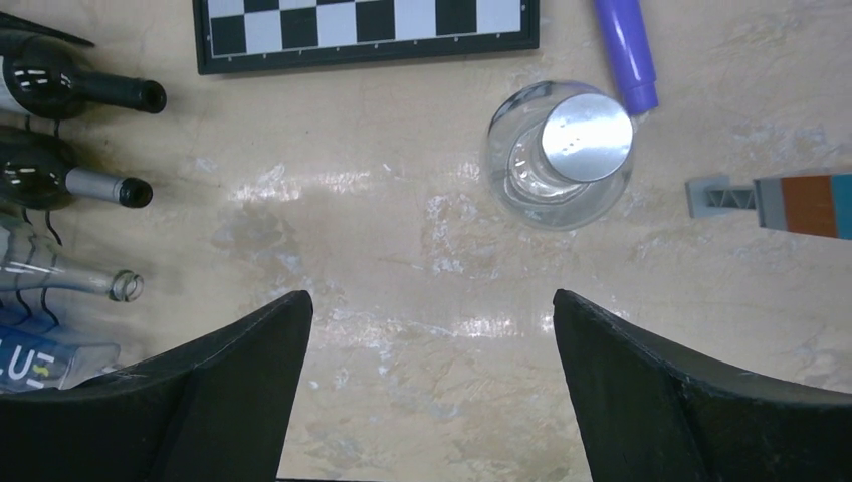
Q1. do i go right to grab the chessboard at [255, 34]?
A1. nope

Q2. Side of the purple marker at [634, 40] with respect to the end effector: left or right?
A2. right

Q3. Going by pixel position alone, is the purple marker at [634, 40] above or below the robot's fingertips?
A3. above

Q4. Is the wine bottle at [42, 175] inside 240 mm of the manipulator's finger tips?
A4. nope

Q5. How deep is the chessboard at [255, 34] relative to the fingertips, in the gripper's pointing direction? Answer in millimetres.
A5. 335 mm

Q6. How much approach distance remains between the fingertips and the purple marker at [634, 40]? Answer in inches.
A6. 11 in

